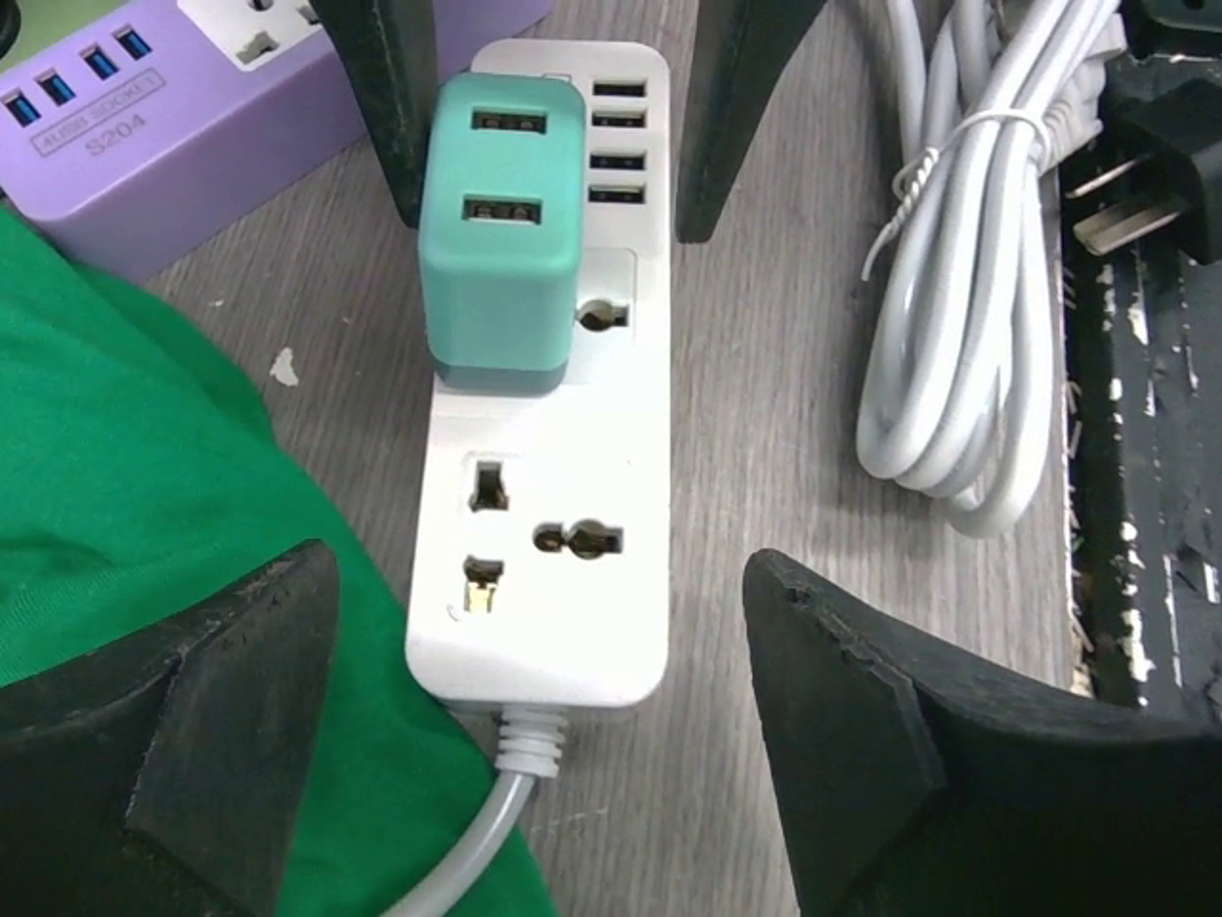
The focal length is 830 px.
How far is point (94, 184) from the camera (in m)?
0.189
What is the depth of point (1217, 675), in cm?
17.7
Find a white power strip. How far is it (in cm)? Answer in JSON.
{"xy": [539, 616], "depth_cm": 15.1}
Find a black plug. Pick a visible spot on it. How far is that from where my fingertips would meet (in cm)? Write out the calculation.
Where the fingertips would meet: pixel (539, 563), depth ≈ 14.9 cm
Black plug: pixel (1198, 138), depth ≈ 18.3 cm
Forward = object depth − fingertip depth = 18.3 − 14.9 = 3.4 cm
Right of the fingertips ≈ 14.7 cm
Down from the fingertips ≈ -9.1 cm
Distance = √(forward² + right² + down²) = √(3.4² + 14.7² + (-9.1)²) = 17.6 cm
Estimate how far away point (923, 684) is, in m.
0.083
